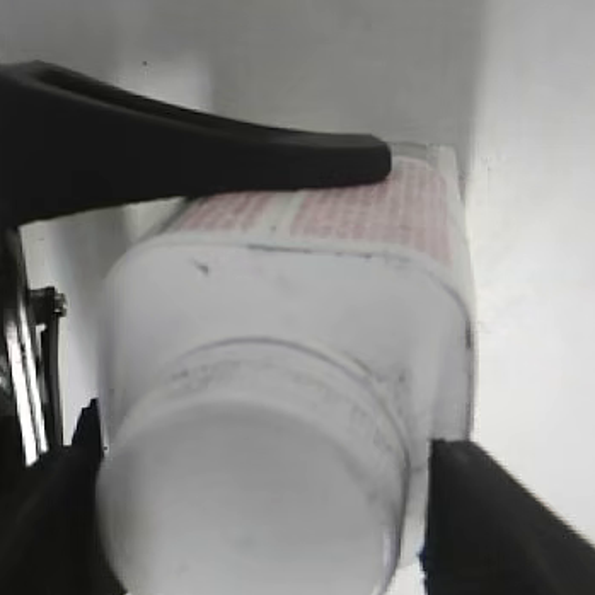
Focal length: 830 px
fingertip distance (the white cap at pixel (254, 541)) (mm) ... 25
